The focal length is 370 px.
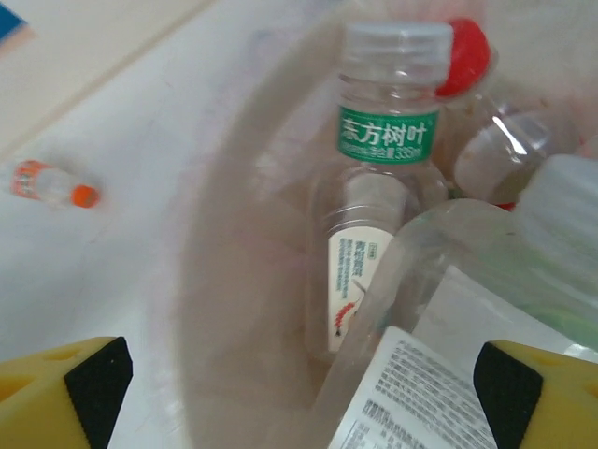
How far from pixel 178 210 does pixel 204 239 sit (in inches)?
2.27

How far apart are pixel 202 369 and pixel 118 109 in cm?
40.0

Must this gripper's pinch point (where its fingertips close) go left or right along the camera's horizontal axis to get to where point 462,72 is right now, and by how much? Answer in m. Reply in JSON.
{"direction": "right", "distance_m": 0.068}

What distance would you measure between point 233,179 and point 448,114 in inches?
13.31

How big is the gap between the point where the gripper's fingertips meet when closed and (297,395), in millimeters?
338

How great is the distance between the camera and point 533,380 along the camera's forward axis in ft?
0.237

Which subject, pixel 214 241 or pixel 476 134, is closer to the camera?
pixel 476 134

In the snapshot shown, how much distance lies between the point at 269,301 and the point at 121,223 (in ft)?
0.803

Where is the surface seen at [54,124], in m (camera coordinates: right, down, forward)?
(-0.391, -0.160, 0.586)

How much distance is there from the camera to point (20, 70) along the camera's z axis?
50.3 centimetres

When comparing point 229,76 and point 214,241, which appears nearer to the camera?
point 214,241

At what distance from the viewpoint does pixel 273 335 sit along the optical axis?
1.372 feet

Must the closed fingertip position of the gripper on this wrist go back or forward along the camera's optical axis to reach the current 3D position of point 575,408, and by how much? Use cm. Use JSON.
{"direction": "back", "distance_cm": 3.2}

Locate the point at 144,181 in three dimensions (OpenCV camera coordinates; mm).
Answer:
(-215, -61, 515)

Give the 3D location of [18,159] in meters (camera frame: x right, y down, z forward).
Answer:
(-0.454, -0.106, 0.592)

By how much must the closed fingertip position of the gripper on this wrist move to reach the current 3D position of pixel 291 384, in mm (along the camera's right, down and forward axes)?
(-7, 142, 306)

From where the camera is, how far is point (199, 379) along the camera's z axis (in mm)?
430

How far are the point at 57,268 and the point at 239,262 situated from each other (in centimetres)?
28.4

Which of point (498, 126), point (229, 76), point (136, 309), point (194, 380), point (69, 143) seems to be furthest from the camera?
point (69, 143)

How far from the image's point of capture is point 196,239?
0.472m

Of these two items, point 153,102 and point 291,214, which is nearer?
point 291,214

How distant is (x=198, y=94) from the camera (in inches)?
20.55

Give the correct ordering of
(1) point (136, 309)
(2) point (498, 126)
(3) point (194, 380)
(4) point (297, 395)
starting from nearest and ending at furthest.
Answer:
1. (2) point (498, 126)
2. (4) point (297, 395)
3. (3) point (194, 380)
4. (1) point (136, 309)

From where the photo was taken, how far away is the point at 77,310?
19.60 inches

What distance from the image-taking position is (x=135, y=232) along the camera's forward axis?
0.500 meters

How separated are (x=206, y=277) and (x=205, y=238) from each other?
0.161 feet

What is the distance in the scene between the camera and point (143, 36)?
21.56 inches
